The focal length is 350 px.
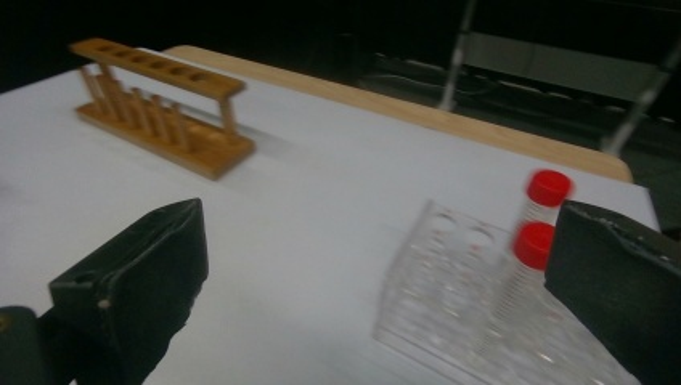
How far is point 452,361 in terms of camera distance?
227 millimetres

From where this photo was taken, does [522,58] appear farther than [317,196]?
Yes

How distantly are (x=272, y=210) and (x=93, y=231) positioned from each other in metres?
0.16

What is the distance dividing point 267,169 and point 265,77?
289mm

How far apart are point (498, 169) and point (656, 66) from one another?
55.91 inches

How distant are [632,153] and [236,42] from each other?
73.72 inches

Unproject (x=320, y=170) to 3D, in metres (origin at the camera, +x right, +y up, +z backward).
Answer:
(-0.021, 0.023, -0.386)

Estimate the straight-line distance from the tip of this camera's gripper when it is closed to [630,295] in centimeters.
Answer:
6.7

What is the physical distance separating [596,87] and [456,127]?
4.460 ft

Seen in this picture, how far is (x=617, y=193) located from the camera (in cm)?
37.2

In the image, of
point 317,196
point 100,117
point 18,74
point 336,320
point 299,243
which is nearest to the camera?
point 336,320

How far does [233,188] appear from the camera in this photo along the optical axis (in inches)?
14.11

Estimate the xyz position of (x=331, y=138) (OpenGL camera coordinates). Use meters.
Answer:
(-0.010, 0.066, -0.435)

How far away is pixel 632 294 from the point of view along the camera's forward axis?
66 millimetres

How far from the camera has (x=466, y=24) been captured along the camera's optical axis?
1.52 metres

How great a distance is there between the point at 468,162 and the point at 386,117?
131 mm

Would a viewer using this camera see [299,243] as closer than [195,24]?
Yes

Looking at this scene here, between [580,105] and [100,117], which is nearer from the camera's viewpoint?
[100,117]

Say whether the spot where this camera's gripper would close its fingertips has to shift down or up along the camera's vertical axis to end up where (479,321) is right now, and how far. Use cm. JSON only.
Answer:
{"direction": "down", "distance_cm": 6.3}

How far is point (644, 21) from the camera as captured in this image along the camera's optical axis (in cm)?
153.4

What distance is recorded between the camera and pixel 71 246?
295 millimetres

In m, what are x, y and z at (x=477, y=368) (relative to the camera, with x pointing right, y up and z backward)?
(0.089, -0.113, -0.223)

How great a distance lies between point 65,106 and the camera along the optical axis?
0.47 metres

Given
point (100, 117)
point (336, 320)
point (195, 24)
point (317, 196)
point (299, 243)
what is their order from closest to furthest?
point (336, 320), point (299, 243), point (317, 196), point (100, 117), point (195, 24)

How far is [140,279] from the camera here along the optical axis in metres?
0.06

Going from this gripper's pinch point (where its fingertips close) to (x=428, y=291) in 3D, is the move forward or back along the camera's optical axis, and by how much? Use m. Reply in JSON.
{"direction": "forward", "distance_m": 0.084}

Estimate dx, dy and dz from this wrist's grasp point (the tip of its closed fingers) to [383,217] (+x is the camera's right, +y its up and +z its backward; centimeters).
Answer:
(3.2, -1.8, -22.3)
